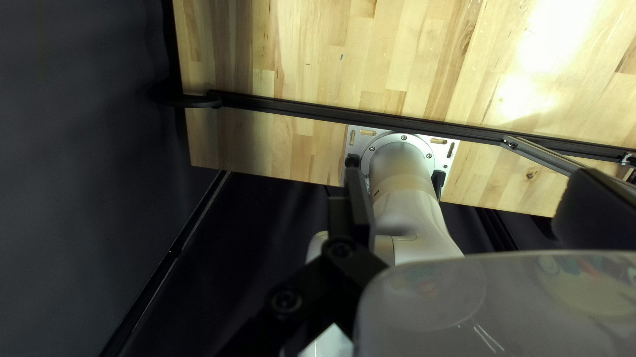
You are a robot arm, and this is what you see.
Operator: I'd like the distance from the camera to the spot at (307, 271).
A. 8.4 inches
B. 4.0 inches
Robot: B
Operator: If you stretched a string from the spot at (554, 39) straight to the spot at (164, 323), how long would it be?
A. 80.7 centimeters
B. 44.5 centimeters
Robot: A
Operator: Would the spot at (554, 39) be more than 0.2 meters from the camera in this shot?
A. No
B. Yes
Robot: B
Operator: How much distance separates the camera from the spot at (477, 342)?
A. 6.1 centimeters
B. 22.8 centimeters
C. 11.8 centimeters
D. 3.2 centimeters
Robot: A
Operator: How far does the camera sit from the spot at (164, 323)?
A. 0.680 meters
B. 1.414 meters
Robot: A
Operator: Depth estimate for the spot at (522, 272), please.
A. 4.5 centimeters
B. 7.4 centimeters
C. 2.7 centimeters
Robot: B
